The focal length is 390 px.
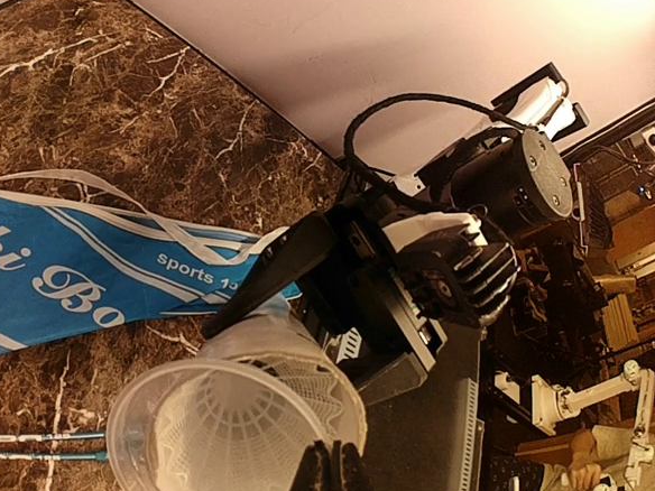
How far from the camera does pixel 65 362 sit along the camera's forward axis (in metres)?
0.325

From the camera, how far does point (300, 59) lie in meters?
0.707

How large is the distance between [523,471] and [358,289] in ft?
3.169

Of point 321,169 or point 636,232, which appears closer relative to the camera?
point 321,169

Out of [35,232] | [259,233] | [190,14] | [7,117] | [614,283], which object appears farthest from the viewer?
[614,283]

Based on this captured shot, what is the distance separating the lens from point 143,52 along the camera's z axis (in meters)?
0.563

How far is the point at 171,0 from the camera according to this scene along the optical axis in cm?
65.0

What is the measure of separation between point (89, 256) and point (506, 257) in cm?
41.1

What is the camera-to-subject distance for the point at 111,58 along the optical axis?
1.683 feet

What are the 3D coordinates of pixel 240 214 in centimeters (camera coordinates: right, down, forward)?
(-13.0, -4.6, 56.7)

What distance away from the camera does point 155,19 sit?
61.6 centimetres

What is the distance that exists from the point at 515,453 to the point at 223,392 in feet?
3.265

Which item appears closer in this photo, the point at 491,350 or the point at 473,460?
the point at 473,460

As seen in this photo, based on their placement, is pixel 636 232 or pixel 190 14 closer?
pixel 190 14

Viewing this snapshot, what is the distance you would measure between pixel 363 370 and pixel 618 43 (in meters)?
0.743

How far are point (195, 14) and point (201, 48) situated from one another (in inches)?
3.17

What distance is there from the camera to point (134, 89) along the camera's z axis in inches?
20.58

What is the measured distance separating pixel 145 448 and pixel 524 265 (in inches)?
140.35

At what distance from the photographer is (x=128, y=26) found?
563mm

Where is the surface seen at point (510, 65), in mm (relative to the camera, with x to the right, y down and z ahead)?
(341, -335, 609)

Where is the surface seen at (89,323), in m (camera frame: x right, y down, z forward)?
(-0.251, 0.081, 0.347)

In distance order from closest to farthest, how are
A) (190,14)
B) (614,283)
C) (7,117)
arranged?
1. (7,117)
2. (190,14)
3. (614,283)

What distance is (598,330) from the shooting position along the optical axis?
10.598ft
